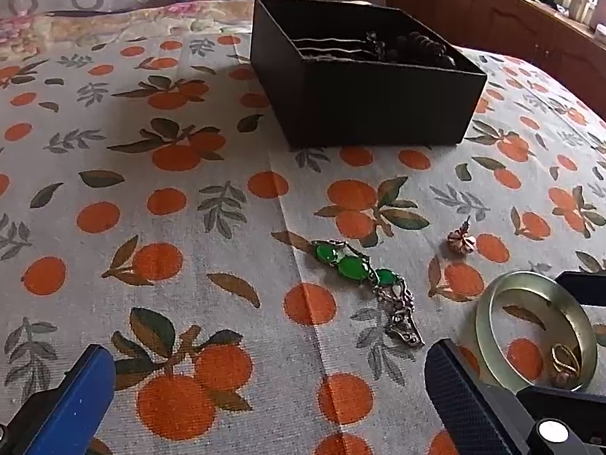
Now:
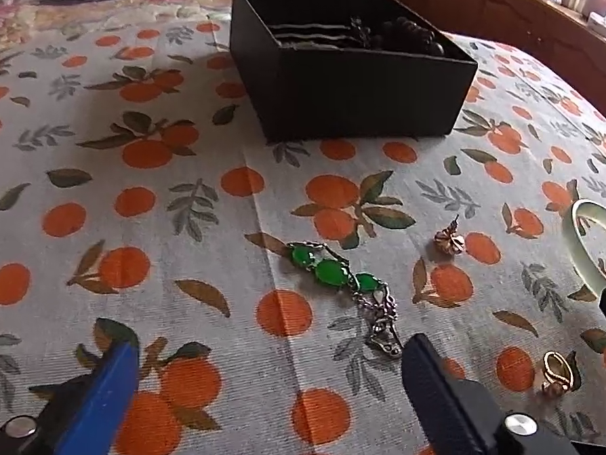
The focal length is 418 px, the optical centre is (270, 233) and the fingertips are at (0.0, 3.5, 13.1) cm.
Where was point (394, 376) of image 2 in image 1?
[413, 363]
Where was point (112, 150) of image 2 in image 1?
[143, 154]
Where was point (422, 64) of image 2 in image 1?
[435, 77]
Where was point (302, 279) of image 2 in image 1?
[326, 274]
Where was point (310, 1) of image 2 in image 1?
[327, 15]
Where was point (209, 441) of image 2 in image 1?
[240, 421]
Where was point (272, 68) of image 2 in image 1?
[296, 80]
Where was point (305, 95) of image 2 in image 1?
[326, 104]
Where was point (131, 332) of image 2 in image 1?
[166, 321]
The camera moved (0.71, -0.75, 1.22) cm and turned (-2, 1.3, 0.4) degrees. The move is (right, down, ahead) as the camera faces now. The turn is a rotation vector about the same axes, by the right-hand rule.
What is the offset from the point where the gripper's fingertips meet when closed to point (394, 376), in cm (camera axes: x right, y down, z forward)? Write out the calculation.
Same point in image 1: (413, 363)
Lens distortion: large, but it mostly cancels out here
Corrected for the turn = (413, 363) rotated by (2, -1.3, -0.4) degrees = (402, 345)
Parallax in y = 345 - 376 = -31 px
Pixels from centre = 345 - 233 = 112 px
Depth = (focal length × move down - pixels from centre × move ahead) / parallax = (418 × (-0.75) - 112 × 1.22) / (-31) = (-313.5 - 136.64) / (-31) = -450.14 / (-31) = 14.5 cm
Right of the camera ≈ 4.6 cm
Down from the camera ≈ 5.4 cm
From the fingertips = (right, down, depth) - fingertips = (4.6, 5.4, 14.5) - (0.0, 3.5, 13.1) = (4.6, 1.9, 1.4) cm
Is that point where the fingertips would close? no
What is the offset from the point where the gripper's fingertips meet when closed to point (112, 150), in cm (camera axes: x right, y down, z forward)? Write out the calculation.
Same point in image 1: (143, 154)
Lens distortion: too large to triangulate
Depth by eye ≈ 21.0 cm
Right of the camera ≈ -8.5 cm
Down from the camera ≈ -4.4 cm
From the fingertips = (right, down, depth) - fingertips = (-8.5, -4.4, 21.0) - (0.0, 3.5, 13.1) = (-8.5, -7.9, 7.9) cm
Is that point where the fingertips would close? no
